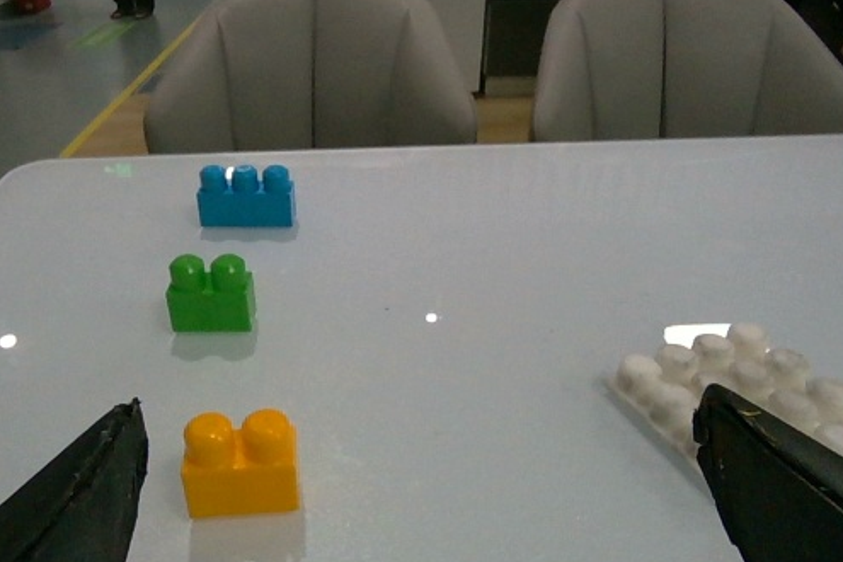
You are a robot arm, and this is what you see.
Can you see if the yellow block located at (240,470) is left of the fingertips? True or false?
True.
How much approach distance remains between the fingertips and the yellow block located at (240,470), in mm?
Approximately 186 millimetres.
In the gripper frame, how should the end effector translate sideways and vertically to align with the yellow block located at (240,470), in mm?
63 millimetres to the left and 223 millimetres down.
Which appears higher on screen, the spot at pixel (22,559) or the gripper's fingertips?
The gripper's fingertips.
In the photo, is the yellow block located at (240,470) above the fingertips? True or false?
False.
